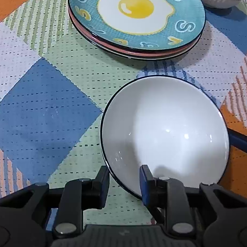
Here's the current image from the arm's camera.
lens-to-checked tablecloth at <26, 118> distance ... 23cm.
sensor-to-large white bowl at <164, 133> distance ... 21cm.
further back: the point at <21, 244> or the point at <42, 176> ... The point at <42, 176>.
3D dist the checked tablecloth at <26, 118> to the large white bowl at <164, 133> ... 17cm.
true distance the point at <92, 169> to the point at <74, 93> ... 10cm.
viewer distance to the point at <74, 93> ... 25cm.
